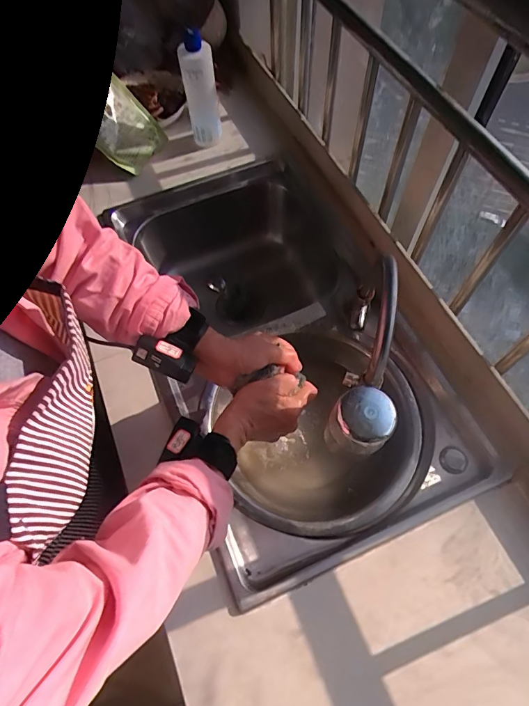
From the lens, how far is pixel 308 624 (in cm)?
51.3

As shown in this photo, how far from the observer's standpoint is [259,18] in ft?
3.420

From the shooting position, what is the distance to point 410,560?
1.743ft

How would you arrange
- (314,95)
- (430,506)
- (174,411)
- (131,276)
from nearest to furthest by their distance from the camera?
1. (131,276)
2. (430,506)
3. (174,411)
4. (314,95)

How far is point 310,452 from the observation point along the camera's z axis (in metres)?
0.683

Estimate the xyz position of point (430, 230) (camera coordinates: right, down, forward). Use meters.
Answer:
(0.295, -0.217, 0.733)

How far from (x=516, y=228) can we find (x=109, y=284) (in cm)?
51.3

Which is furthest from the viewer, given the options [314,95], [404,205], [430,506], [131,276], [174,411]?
[314,95]

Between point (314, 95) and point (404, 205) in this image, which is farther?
point (314, 95)

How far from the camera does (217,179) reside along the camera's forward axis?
90.8 cm

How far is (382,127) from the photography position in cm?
92.2

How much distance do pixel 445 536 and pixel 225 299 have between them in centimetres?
65.0

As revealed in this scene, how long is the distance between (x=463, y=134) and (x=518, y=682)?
2.257 ft

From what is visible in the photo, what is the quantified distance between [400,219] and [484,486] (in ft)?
1.927

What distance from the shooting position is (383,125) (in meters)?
0.913

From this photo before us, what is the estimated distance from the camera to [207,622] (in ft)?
1.680

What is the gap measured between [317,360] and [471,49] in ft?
1.656

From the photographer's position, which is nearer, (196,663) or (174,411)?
(196,663)

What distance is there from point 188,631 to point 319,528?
207mm

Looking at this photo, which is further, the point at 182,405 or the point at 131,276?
the point at 182,405

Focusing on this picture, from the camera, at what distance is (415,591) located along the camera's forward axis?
51.5 centimetres

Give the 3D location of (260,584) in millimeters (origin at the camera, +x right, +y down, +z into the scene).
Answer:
(-5, 298, 532)

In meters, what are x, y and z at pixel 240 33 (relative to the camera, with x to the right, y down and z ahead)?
(-0.061, -0.818, 1.056)
